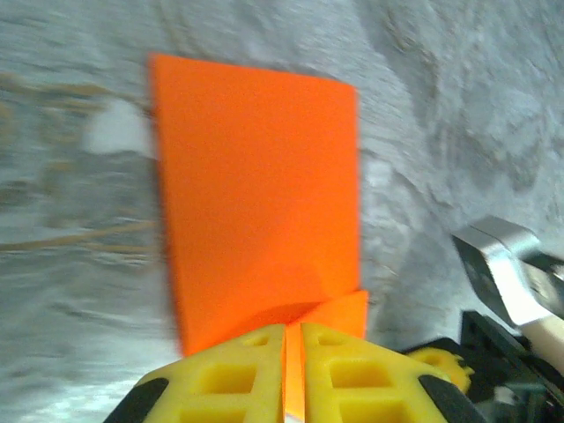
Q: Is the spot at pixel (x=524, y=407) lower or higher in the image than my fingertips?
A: The spot at pixel (x=524, y=407) is lower in the image.
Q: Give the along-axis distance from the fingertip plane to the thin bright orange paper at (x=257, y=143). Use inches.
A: Looks like 2.5 in.
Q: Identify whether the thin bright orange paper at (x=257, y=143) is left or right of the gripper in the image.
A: Easy: left.
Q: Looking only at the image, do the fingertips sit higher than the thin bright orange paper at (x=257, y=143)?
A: No.
